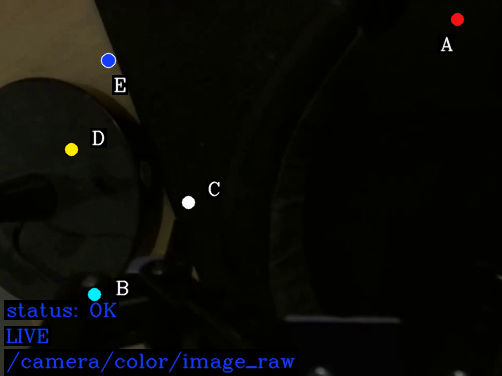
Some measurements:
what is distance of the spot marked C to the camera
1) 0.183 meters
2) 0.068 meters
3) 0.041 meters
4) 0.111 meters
1)
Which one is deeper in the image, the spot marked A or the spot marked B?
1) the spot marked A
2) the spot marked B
1)
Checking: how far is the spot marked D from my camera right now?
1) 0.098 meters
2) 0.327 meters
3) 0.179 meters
3)
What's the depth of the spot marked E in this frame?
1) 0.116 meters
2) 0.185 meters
2)
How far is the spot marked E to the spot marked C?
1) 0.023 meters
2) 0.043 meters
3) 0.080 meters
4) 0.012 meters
3)
